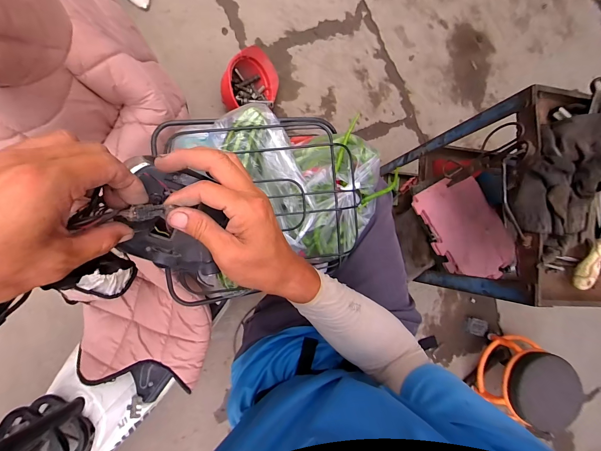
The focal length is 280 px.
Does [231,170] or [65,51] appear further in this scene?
[65,51]

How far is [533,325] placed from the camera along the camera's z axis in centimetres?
134.7

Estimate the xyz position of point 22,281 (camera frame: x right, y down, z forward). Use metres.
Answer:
(-0.162, 0.033, 0.160)

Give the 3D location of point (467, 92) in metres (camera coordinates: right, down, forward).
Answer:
(0.778, -0.621, 1.363)

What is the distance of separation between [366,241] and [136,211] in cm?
40.2

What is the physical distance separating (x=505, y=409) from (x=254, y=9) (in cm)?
185.3

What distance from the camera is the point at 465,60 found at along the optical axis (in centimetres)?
135.7

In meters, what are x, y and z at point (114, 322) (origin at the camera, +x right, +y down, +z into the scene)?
(-0.501, 0.262, 0.749)

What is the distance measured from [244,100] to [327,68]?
426 millimetres

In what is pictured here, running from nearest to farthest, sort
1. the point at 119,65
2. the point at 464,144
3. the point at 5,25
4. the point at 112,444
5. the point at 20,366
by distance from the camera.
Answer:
the point at 5,25
the point at 119,65
the point at 112,444
the point at 20,366
the point at 464,144

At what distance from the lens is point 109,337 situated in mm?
734

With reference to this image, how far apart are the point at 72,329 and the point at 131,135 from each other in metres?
0.90

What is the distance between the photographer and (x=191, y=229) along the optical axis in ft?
0.83

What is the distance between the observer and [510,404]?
3.401ft

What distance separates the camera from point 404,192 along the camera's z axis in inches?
44.24

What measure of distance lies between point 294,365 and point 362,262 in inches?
8.66

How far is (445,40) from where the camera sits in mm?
1347

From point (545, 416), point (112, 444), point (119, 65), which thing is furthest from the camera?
point (545, 416)

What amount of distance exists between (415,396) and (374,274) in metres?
0.24

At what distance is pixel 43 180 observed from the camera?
0.15 m

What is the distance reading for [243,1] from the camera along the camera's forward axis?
120.3cm

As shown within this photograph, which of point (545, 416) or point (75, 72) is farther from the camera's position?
point (545, 416)

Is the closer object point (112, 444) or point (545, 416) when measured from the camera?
point (112, 444)
